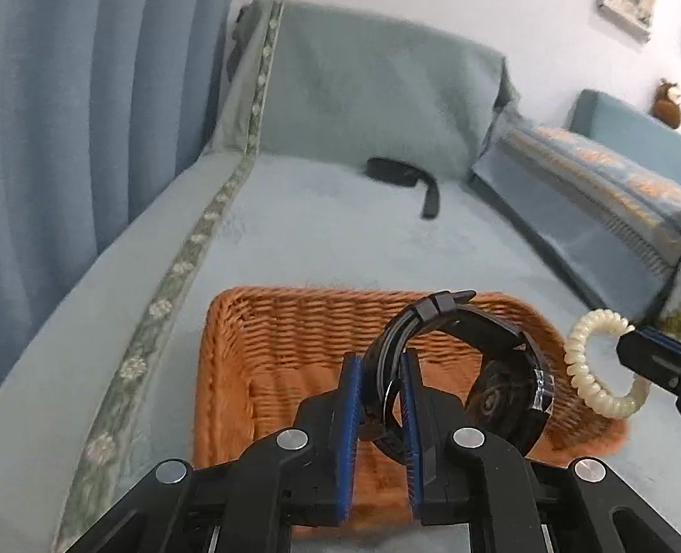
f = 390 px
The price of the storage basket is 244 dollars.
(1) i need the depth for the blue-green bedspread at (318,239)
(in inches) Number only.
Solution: 22.3
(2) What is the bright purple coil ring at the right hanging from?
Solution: It's cream, not purple; a black gripper finger holds it.
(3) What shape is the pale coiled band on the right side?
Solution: A ring
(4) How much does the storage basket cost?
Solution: 244 dollars
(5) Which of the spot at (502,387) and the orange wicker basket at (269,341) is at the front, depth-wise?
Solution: spot at (502,387)
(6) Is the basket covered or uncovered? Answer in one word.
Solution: Uncovered
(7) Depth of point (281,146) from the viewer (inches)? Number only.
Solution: 39.6
